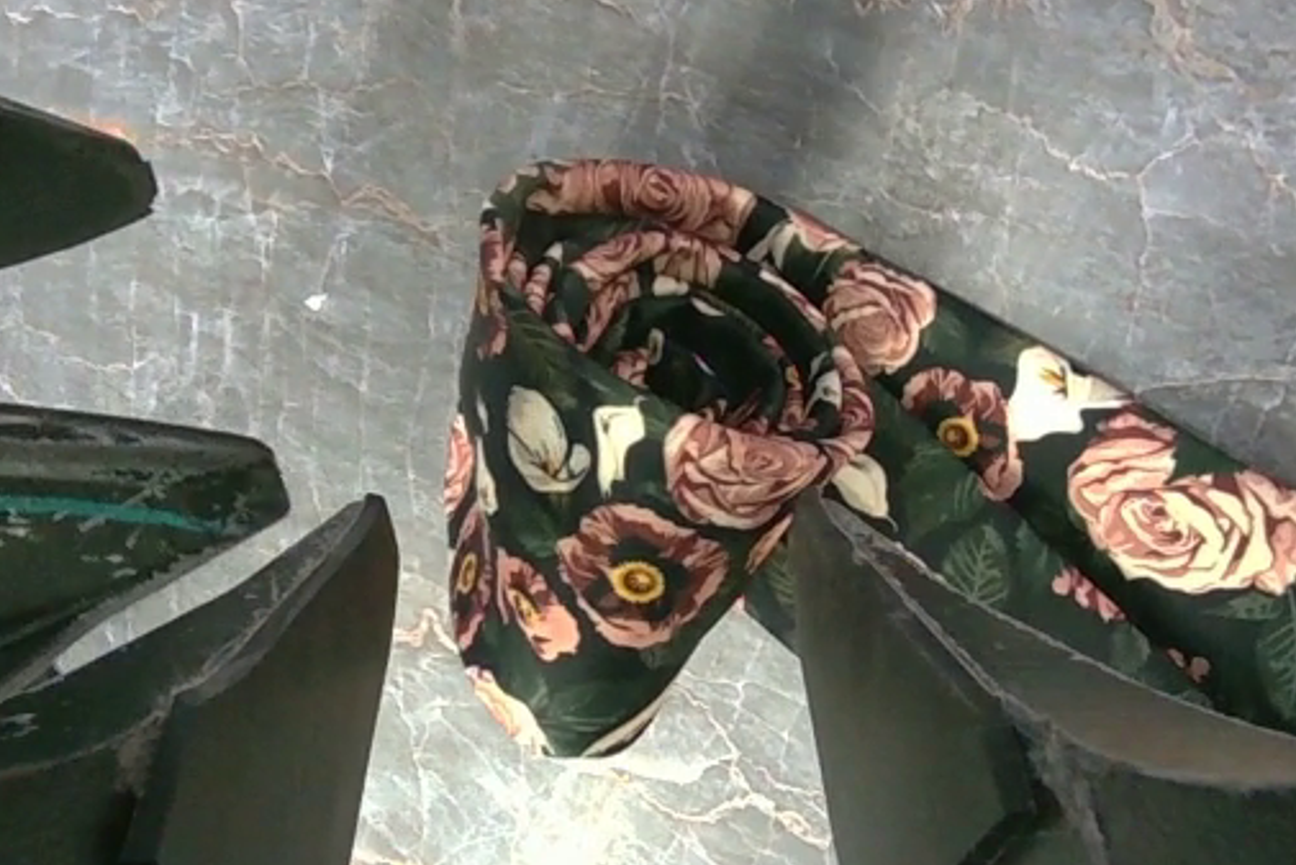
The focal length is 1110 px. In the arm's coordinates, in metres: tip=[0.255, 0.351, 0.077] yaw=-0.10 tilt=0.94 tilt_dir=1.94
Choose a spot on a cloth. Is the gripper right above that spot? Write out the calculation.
Cloth: pixel (717, 363)
Going straight down, the gripper lands at: (590, 523)
Error right in the picture ≈ -0.003 m
Error up in the picture ≈ 0.020 m
Picture right, in the arm's axes = (cos(yaw), sin(yaw)) = (cos(-0.10), sin(-0.10)) = (0.995, -0.100)
Picture up, in the arm's axes = (-sin(yaw), cos(yaw)) = (0.100, 0.995)
Move = error right × picture right + error up × picture up = -0.003 × (0.995, -0.100) + 0.020 × (0.100, 0.995) = (-0.001, 0.020) m
New position = tip + move = (0.255, 0.351) + (-0.001, 0.020) = (0.254, 0.371) m
Distance to move = √((-0.001)² + 0.020²) = 0.02002 m
Lined up (within 0.02 m)? 0.02002 ≥ 0.02, so no
